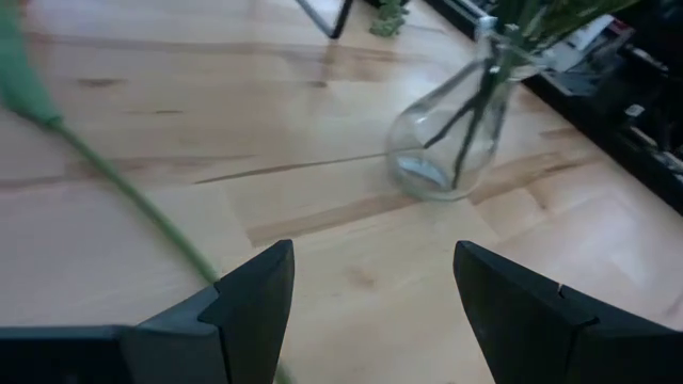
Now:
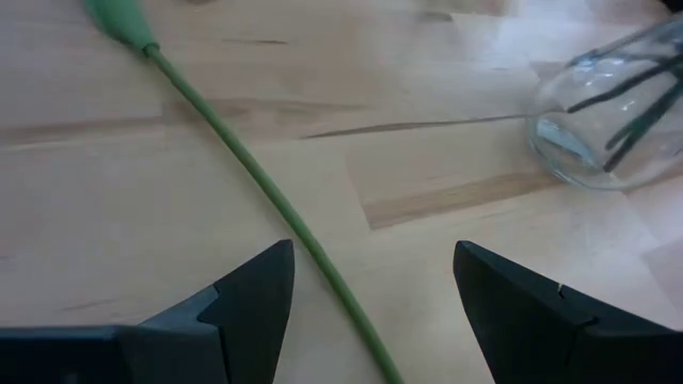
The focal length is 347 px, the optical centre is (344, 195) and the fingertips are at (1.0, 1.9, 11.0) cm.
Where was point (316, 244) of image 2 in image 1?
[206, 264]
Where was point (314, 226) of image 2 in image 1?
[203, 249]
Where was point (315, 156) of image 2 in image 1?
[204, 196]
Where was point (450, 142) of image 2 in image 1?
[323, 177]
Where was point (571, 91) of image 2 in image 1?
[410, 131]
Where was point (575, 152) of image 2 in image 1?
[431, 177]
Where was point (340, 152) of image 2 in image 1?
[227, 191]
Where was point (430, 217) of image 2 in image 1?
[305, 235]
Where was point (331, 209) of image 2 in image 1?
[218, 236]
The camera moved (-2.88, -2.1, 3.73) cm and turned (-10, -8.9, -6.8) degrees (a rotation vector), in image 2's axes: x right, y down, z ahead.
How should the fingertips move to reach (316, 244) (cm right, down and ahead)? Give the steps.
Match in image 1: (206, 264)
Lens distortion: small
Without the rotation = (206, 264) rotated by (10, 8.9, 6.8) degrees = (264, 188)
Parallax in y = 188 - 244 = -56 px
Pixels from centre = 188 - 195 = -7 px
Depth = (focal length · move down - pixels from centre · move ahead) / parallax = (347 · (-2.1) - (-7) · 3.73) / (-56) = (-728.7 - (-26.11)) / (-56) = -702.59 / (-56) = 12.5 cm
Right of the camera = (x - centre x) · depth / focal length = (316 - 344) · 12.5 / 347 = -1.0 cm
Down from the camera = (y - centre y) · depth / focal length = (244 - 195) · 12.5 / 347 = 1.8 cm
From the fingertips = (right, down, depth) - fingertips = (-1.0, 1.8, 12.5) - (1.0, 1.9, 11.0) = (-2.0, -0.1, 1.5) cm
Between the fingers? no
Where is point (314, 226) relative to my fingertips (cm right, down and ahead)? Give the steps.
Match in image 1: (203, 249)
Lens distortion: small
Without the rotation = (203, 249) rotated by (10, 8.9, 6.8) degrees = (262, 174)
Parallax in x = 262 - 314 = -52 px
Pixels from centre = 262 - 344 = -82 px
Depth = (focal length · move right - pixels from centre · move ahead) / parallax = (347 · (-2.88) - (-82) · 3.73) / (-52) = (-999.36 - (-305.86)) / (-52) = -693.5 / (-52) = 13.3 cm
Right of the camera = (x - centre x) · depth / focal length = (314 - 344) · 13.3 / 347 = -1.1 cm
Down from the camera = (y - centre y) · depth / focal length = (226 - 195) · 13.3 / 347 = 1.2 cm
From the fingertips = (right, down, depth) - fingertips = (-1.1, 1.2, 13.3) - (1.0, 1.9, 11.0) = (-2.1, -0.7, 2.3) cm
Between the fingers? no
